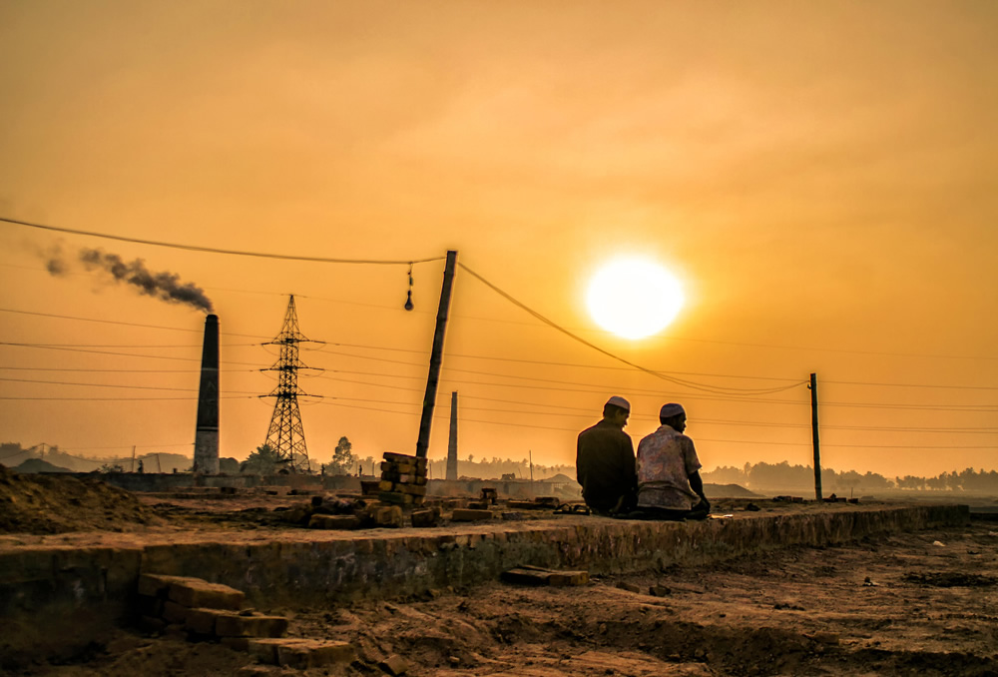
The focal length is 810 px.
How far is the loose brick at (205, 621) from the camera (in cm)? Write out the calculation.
Opposite edges: (186, 614), (220, 614)
Actual size ≈ 17.5 cm
Size in pixels = 220 - 186 = 34 px
Depth = focal length * actual size / size in pixels = 810 * 17.5 / 34 = 416.9 cm
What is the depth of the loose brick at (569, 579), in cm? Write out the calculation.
Opposite edges: (548, 578), (589, 578)
Actual size ≈ 31.4 cm
Size in pixels = 589 - 548 = 41 px
Depth = focal length * actual size / size in pixels = 810 * 31.4 / 41 = 620.3 cm
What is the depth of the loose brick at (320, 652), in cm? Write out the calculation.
Opposite edges: (277, 656), (354, 649)
Actual size ≈ 37.0 cm
Size in pixels = sqrt((354 - 277)^2 + (656 - 649)^2) = 77 px
Depth = focal length * actual size / size in pixels = 810 * 37.0 / 77 = 389.2 cm
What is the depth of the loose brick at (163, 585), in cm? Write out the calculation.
Opposite edges: (139, 576), (203, 580)
Actual size ≈ 34.4 cm
Size in pixels = sqrt((203 - 139)^2 + (580 - 576)^2) = 64 px
Depth = focal length * actual size / size in pixels = 810 * 34.4 / 64 = 435.4 cm
